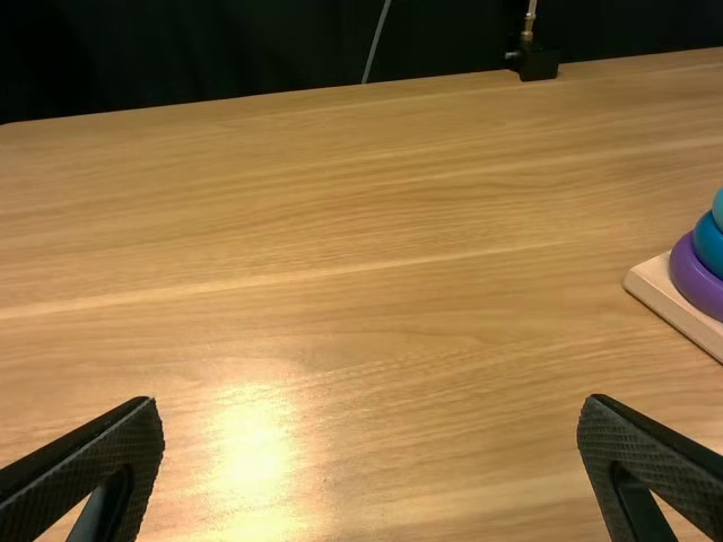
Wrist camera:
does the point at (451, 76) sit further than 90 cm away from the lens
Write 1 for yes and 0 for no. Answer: 0
